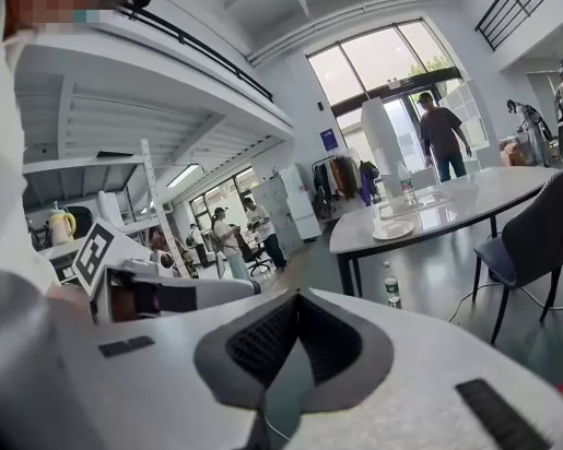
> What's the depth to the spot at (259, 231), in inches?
Estimated at 122.3 in.
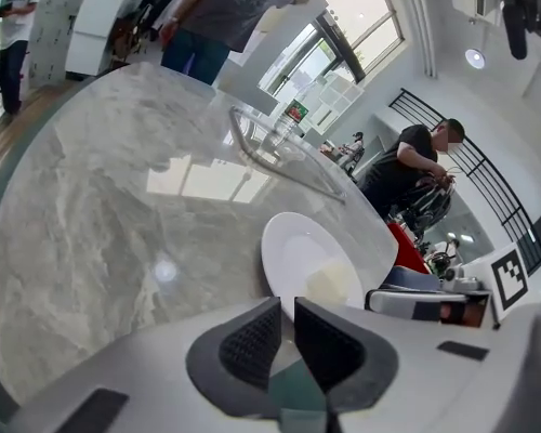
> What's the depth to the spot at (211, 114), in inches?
Estimated at 11.0 in.
